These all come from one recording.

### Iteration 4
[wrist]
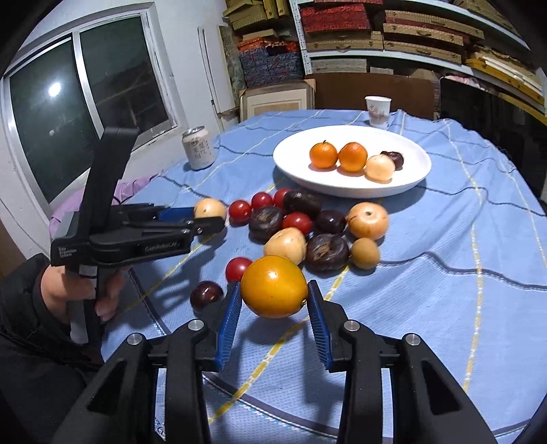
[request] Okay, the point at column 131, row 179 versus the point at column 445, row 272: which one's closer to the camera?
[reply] The point at column 445, row 272
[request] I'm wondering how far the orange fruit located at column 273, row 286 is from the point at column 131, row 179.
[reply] ~1399 mm
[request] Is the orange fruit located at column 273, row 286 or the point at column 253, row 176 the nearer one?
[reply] The orange fruit located at column 273, row 286

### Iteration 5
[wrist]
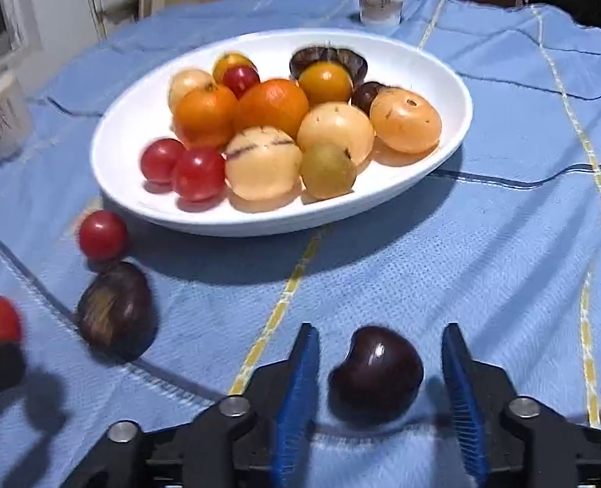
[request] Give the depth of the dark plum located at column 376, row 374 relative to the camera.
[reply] ~111 mm
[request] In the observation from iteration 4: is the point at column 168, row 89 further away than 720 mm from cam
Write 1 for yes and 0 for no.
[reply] 1

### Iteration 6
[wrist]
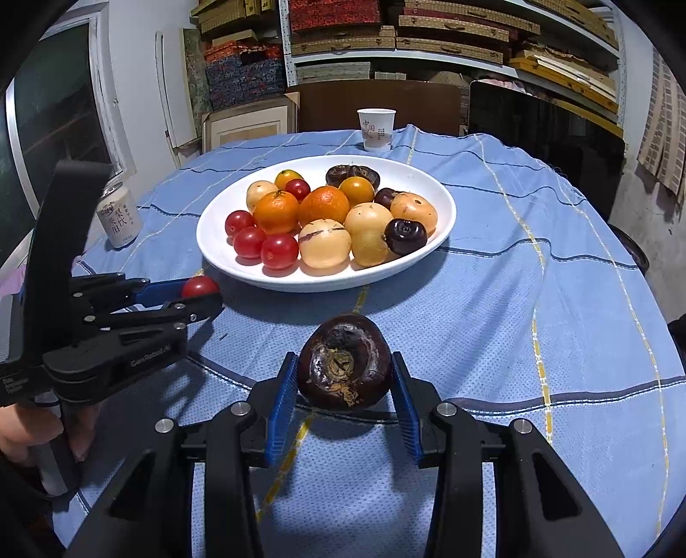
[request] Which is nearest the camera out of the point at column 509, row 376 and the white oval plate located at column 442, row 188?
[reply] The point at column 509, row 376
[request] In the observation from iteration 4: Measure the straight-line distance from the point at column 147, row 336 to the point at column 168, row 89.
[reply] ~1598 mm
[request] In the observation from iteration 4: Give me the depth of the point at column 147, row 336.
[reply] ~155 mm
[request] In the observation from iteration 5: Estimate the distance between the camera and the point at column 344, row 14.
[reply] ~485 mm
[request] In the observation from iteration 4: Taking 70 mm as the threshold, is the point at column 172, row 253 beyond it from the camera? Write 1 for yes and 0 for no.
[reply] 1
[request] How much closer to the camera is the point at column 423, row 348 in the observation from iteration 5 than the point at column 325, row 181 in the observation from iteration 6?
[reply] 187 mm
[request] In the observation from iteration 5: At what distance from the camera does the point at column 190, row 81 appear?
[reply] ~254 mm
